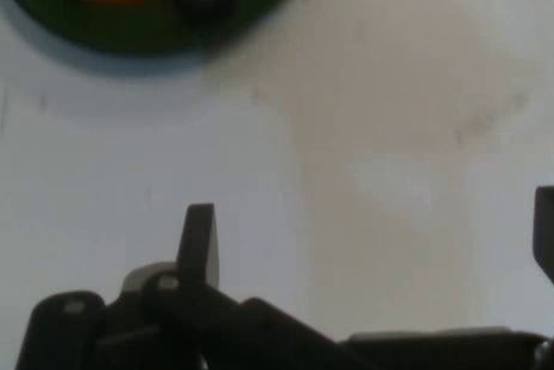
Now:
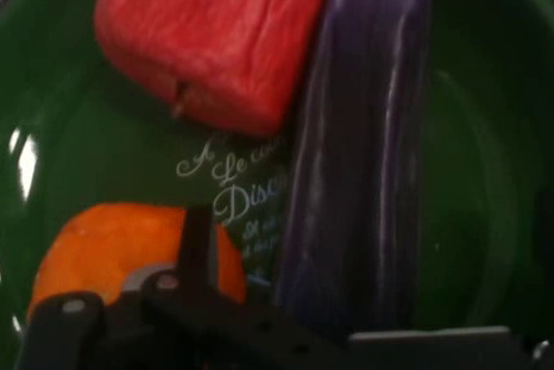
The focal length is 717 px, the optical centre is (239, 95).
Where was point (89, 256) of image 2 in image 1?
out of view
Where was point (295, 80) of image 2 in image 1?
out of view
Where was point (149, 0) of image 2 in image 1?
out of view
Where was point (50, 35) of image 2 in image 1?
out of view
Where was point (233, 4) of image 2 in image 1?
out of view
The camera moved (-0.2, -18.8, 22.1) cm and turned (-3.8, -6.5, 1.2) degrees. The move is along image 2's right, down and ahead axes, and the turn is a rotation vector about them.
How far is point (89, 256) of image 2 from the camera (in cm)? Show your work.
Same point in image 1: out of view, so can't triangulate
Estimated depth ≈ 20.5 cm
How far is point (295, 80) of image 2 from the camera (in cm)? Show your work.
Same point in image 1: out of view, so can't triangulate
Estimated depth ≈ 21.7 cm
